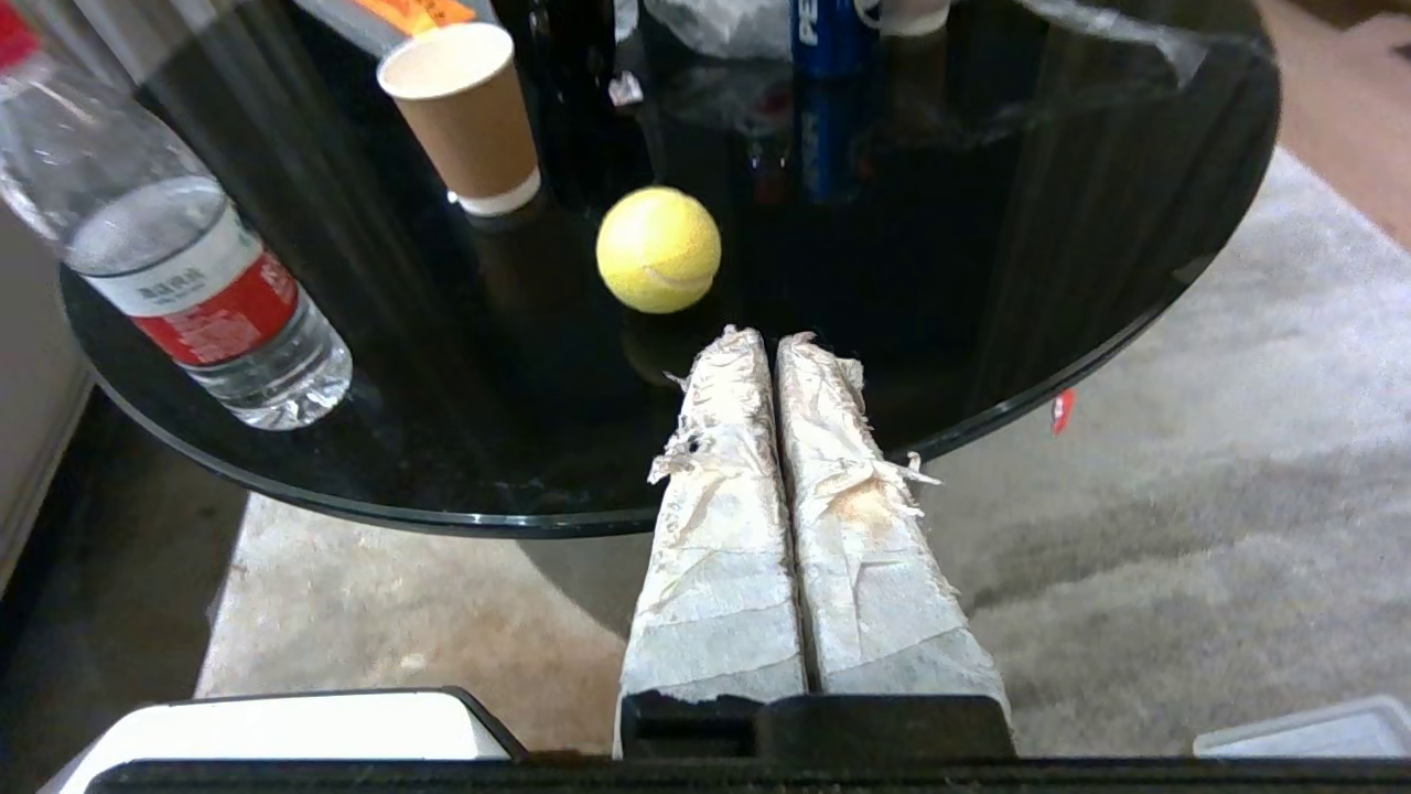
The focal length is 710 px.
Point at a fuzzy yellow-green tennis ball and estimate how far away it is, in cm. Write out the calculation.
Position in the image: (658, 235)
Endpoints: (633, 308), (682, 192)
Apparent size = sqrt((682 - 633)^2 + (308 - 192)^2) = 126 px
Real size ≈ 6.4 cm
Depth = focal length * real size / apparent size = 710 * 6.4 / 126 = 36.1 cm
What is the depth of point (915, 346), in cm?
36.5
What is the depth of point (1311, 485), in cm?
73.5
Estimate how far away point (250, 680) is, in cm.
75.2
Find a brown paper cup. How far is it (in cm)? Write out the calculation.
Position in the image: (448, 78)
Endpoints: (424, 149), (520, 86)
Apparent size = sqrt((520 - 424)^2 + (149 - 86)^2) = 115 px
Real size ≈ 7.0 cm
Depth = focal length * real size / apparent size = 710 * 7.0 / 115 = 43.2 cm
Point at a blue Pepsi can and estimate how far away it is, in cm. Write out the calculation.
Position in the image: (835, 36)
Endpoints: (792, 39), (878, 39)
Apparent size = 878 - 792 = 86 px
Real size ≈ 6.2 cm
Depth = focal length * real size / apparent size = 710 * 6.2 / 86 = 51.2 cm
